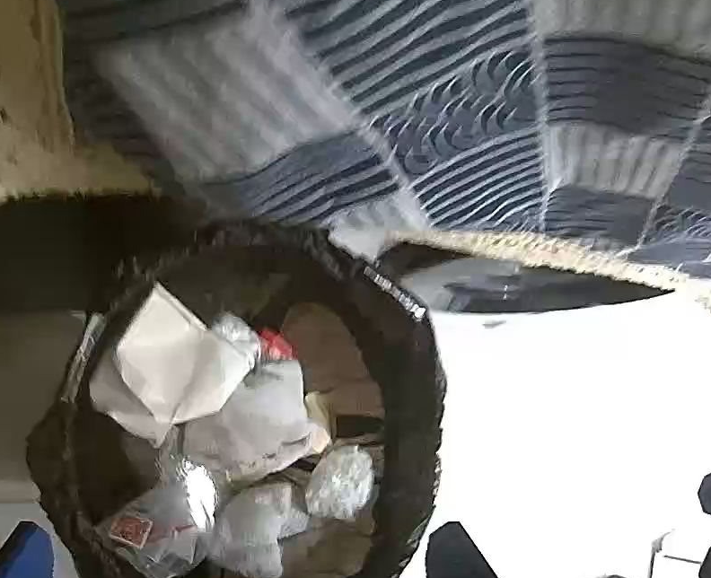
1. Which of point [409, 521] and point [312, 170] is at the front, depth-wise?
point [312, 170]
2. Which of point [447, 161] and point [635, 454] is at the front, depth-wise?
point [447, 161]
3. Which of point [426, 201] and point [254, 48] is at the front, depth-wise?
point [254, 48]
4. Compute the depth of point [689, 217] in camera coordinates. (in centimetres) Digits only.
30.7
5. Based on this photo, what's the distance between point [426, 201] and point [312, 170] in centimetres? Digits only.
7.9
